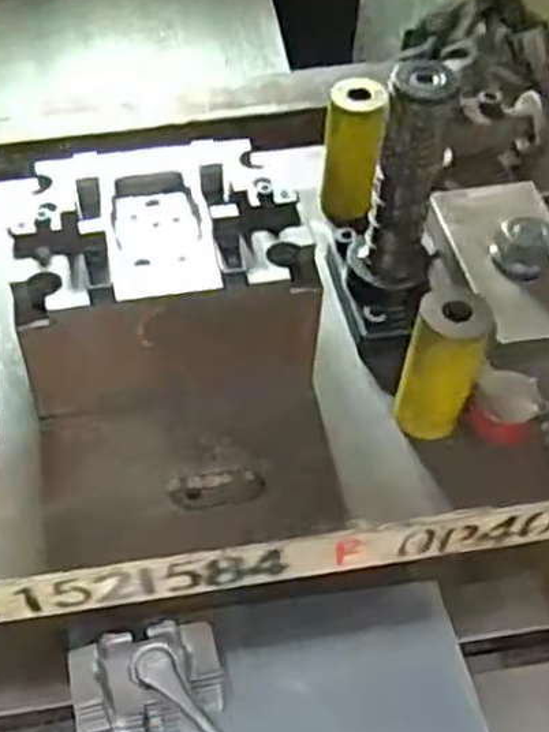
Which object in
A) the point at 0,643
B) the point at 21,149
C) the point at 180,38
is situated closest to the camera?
the point at 0,643

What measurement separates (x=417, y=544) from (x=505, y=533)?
0.188ft

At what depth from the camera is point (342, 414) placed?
1.872 feet

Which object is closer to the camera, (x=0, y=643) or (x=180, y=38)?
(x=0, y=643)

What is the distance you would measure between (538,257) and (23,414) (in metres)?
0.365

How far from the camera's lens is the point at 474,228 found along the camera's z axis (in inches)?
25.97

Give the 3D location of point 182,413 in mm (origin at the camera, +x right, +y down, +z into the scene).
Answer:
(-58, 30, 548)

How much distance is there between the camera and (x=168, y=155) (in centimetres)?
57.4

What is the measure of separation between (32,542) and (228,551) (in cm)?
11.6

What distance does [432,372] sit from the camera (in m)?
0.521

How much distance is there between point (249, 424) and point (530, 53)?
59.3cm

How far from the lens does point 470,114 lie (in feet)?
2.417

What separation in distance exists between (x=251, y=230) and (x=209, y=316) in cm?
5.9

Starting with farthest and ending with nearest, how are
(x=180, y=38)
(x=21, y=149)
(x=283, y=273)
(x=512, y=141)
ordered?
(x=180, y=38) > (x=21, y=149) > (x=512, y=141) > (x=283, y=273)

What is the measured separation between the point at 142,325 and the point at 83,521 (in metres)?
0.122

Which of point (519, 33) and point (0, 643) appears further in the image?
point (519, 33)

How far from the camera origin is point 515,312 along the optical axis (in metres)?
0.609

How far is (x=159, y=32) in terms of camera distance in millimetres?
1230

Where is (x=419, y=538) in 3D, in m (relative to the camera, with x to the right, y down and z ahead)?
(0.088, 0.106, 0.542)

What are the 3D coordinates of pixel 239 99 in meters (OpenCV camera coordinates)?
(-0.037, -0.267, 0.915)

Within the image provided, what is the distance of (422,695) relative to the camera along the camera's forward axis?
58.2cm

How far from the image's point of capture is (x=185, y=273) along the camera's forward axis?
52.4 centimetres

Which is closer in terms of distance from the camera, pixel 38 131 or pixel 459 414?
pixel 459 414
